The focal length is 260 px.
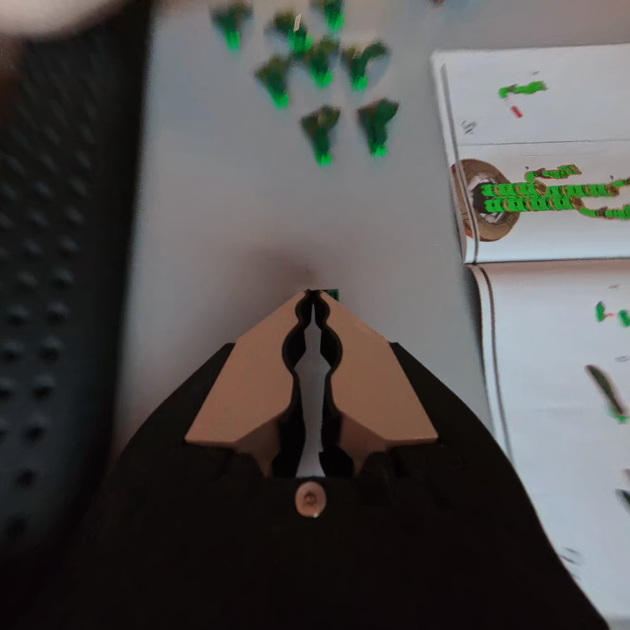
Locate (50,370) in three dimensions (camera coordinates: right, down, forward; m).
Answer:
(-0.153, 0.032, 0.153)

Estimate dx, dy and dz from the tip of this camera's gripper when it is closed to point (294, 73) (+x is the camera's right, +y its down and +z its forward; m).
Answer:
(-0.016, -0.193, 0.073)

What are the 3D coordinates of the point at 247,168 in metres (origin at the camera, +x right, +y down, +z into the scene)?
(-0.052, -0.114, 0.205)

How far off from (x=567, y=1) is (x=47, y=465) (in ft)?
1.732

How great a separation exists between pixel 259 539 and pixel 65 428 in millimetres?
166

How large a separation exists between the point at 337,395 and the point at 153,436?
0.158 feet

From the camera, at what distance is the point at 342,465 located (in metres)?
0.153

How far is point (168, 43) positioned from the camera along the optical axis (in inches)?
9.35

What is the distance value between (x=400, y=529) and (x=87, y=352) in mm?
189

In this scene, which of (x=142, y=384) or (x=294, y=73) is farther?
(x=294, y=73)

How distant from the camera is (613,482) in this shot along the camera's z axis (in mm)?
146

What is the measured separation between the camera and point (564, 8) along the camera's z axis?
9.31 inches

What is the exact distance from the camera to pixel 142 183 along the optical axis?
0.672 ft

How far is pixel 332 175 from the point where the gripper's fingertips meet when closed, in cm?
10.7

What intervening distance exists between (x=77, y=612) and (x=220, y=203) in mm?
208

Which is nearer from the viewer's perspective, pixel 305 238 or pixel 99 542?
pixel 99 542

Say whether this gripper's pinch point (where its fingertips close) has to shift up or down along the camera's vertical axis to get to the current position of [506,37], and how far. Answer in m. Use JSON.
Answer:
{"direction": "up", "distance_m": 0.229}

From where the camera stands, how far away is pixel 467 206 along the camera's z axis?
18.7 centimetres

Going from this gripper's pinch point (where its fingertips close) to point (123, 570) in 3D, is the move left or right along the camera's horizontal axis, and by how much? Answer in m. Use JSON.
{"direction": "left", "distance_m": 0.029}

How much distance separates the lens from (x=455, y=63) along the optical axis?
22.4 cm

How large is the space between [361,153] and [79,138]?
206 millimetres

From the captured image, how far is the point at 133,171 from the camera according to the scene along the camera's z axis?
0.664 ft

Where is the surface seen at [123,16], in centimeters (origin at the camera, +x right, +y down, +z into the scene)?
(-15.9, -24.9, 22.0)

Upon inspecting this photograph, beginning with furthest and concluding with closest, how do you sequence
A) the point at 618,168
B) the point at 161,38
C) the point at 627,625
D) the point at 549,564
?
the point at 161,38 > the point at 618,168 > the point at 627,625 > the point at 549,564

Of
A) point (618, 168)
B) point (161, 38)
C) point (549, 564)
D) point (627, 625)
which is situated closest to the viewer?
point (549, 564)

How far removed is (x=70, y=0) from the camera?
186 millimetres
